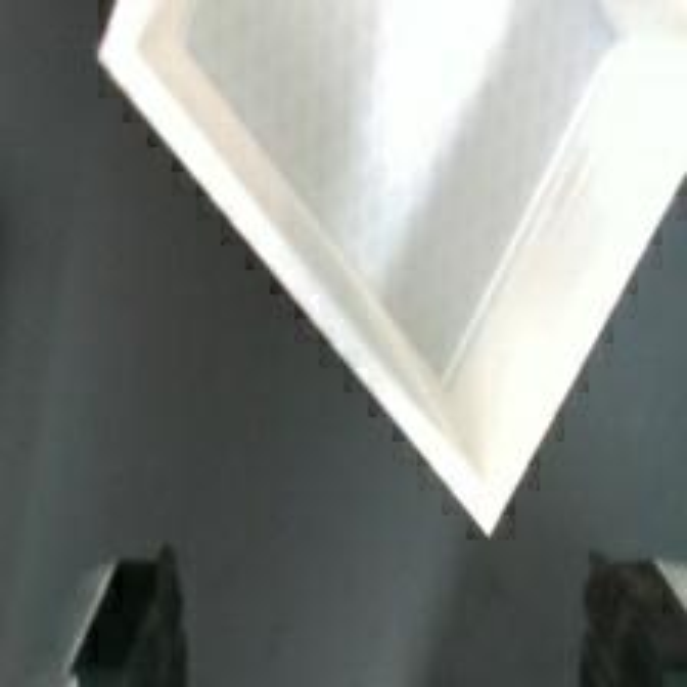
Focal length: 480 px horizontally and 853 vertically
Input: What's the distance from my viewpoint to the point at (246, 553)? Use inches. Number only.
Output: 6.4
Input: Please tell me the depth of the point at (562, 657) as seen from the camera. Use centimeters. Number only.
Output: 18.5
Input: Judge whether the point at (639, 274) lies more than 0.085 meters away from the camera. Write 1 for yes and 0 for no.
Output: 1
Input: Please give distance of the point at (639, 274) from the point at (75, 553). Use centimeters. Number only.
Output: 18.9
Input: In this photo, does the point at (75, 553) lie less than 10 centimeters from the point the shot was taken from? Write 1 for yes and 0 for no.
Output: 0
